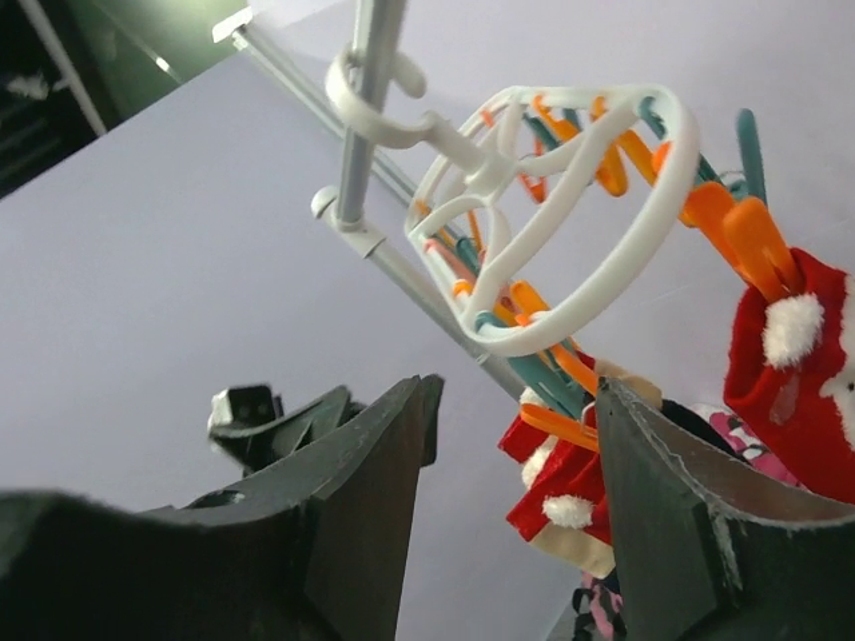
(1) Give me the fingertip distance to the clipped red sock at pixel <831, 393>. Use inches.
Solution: 5.7 inches.
